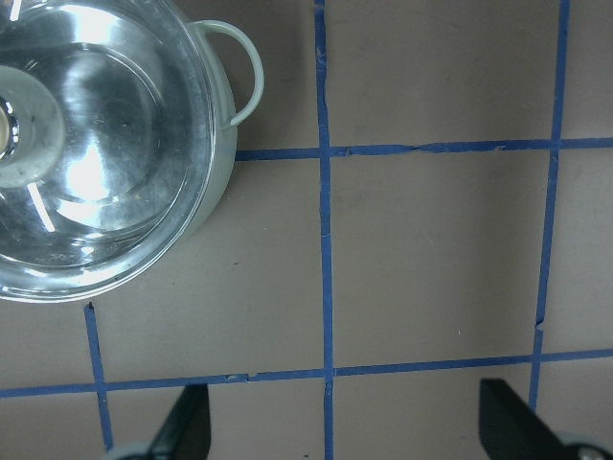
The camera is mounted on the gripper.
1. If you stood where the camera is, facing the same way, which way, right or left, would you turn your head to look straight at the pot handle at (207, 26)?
left
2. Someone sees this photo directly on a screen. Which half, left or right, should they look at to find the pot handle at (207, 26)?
left
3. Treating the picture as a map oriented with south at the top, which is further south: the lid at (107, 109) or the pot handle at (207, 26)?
the pot handle
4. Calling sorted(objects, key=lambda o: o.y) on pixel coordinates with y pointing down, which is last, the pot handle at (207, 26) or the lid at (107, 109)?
the lid
